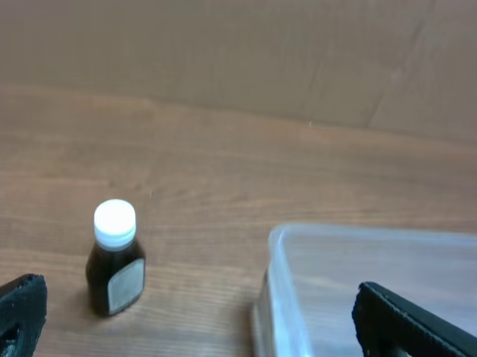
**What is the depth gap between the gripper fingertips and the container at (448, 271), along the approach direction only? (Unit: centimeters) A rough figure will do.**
17

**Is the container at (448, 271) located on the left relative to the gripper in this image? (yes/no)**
no

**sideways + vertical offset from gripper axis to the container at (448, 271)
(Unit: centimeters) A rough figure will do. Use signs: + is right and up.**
[24, -14]

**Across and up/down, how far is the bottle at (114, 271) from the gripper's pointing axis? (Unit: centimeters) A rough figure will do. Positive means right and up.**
[-6, -10]

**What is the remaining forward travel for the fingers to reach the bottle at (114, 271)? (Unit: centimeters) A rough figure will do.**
12

